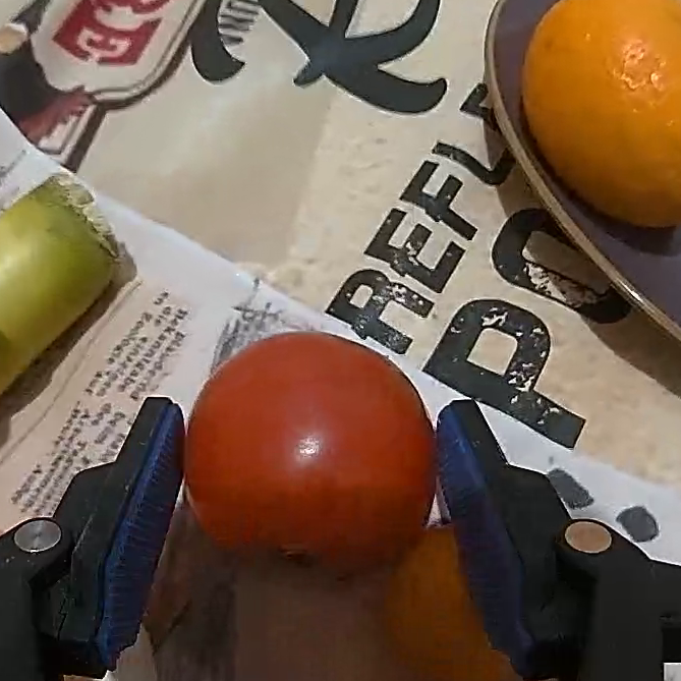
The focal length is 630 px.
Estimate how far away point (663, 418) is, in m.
0.128
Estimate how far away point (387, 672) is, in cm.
10.9
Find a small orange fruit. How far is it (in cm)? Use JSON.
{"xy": [639, 115], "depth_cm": 12.1}
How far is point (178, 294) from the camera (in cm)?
16.2
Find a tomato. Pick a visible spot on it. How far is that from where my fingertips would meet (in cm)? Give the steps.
Where the fingertips would meet: at (307, 437), depth ~ 12.9 cm
Tomato: at (306, 437), depth ~ 9.3 cm
Ahead = object depth - fingertip depth = 9.3 - 12.9 = -3.6 cm
Right of the fingertips ~ 0.0 cm
Down from the fingertips ~ -1.0 cm
Total distance = sqrt(ahead**2 + right**2 + down**2) = sqrt((-3.6)**2 + 0.0**2 + (-1.0)**2) = 3.7 cm
